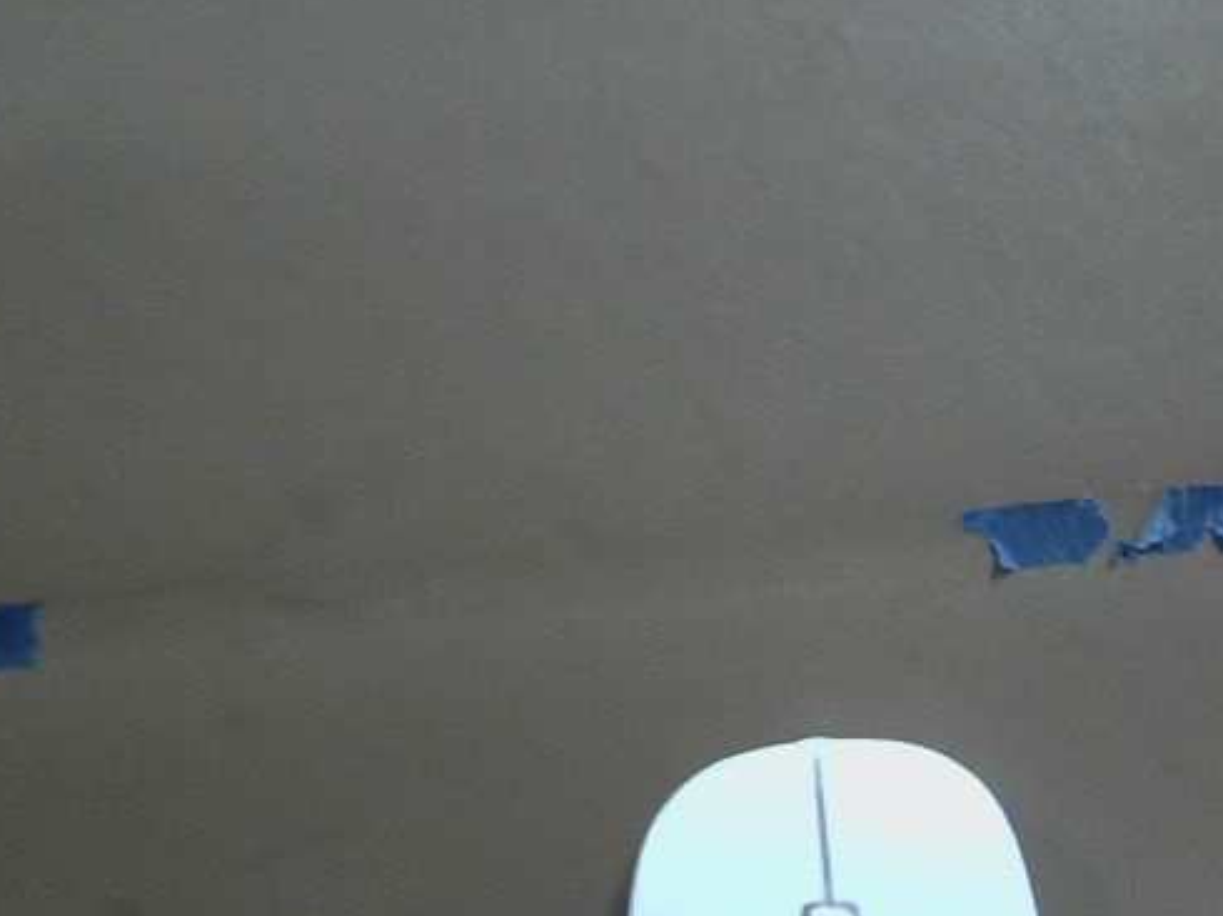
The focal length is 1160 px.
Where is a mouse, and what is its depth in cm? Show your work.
Location: (832, 902)
Opposite edges: (630, 898), (1034, 898)
Apparent span = 1034 - 630 = 404 px
Actual span ≈ 5.8 cm
Depth = focal length × actual span / apparent span = 1160 × 5.8 / 404 = 16.7 cm
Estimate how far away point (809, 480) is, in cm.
17.8
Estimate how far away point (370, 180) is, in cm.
18.1
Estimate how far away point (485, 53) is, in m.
0.182
